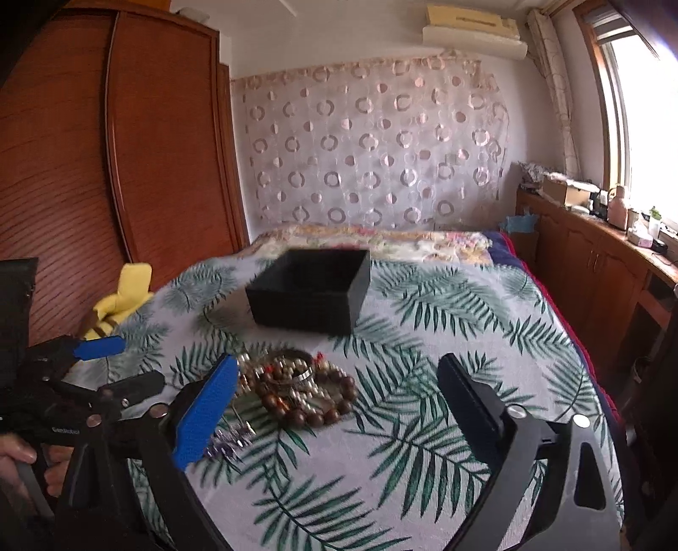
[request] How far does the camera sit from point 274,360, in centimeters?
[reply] 24.4
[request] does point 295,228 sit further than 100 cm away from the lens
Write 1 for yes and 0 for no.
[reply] 1
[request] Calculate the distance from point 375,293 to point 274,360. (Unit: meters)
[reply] 0.179
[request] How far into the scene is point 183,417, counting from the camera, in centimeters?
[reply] 6.4
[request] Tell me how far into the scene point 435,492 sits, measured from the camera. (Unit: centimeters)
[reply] 12.8
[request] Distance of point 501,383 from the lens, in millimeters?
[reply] 199
